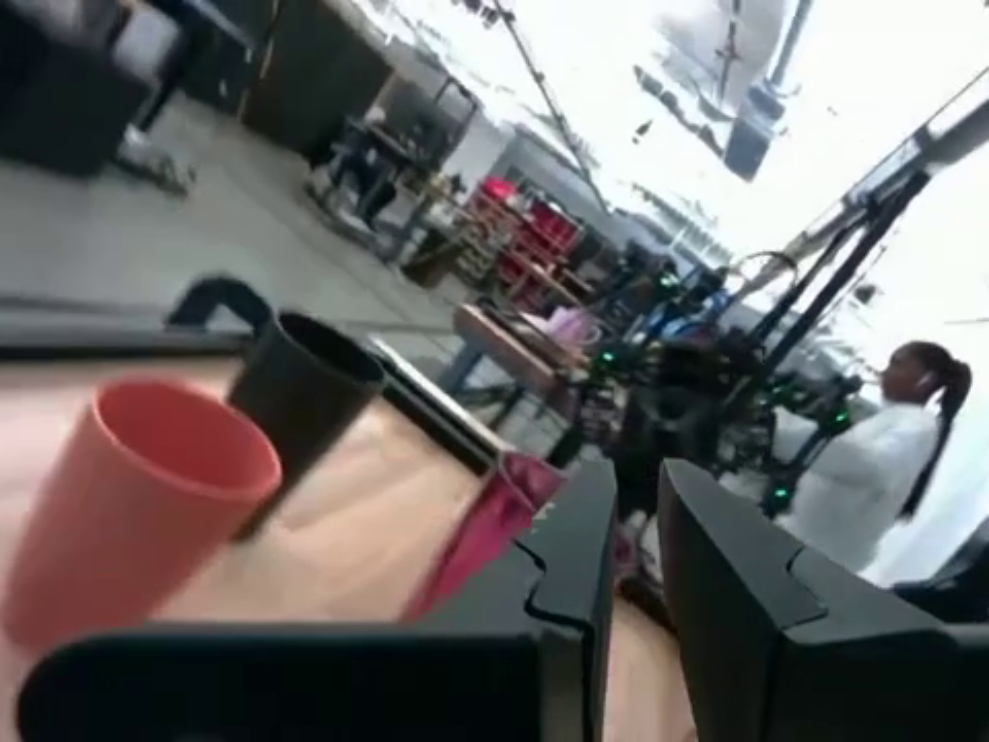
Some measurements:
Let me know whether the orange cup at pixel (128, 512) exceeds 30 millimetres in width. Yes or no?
Yes

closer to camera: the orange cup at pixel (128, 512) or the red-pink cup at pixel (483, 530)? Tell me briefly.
I'd say the orange cup.

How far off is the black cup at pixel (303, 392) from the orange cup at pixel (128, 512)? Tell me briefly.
Roughly 132 millimetres in a straight line.

